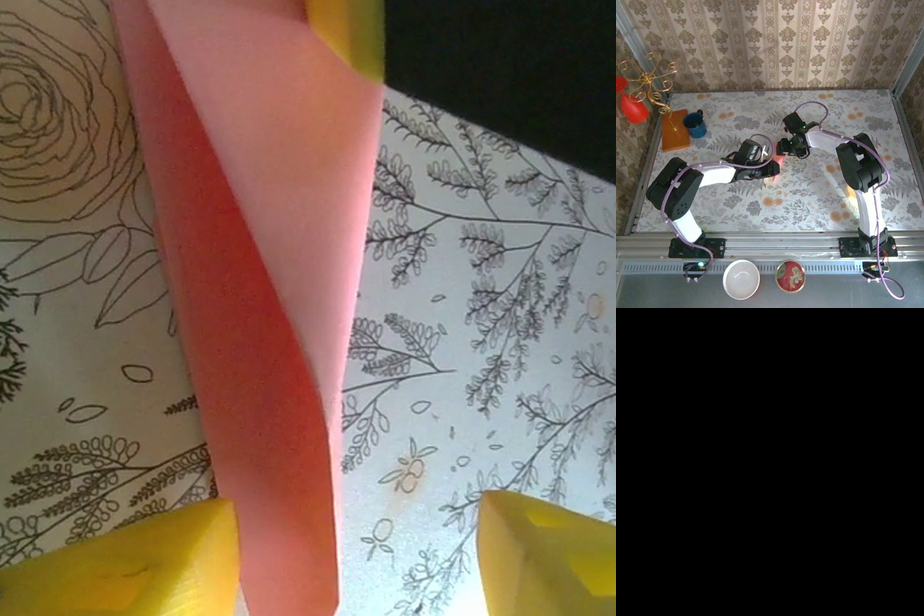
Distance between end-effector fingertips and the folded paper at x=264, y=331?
3.7 cm
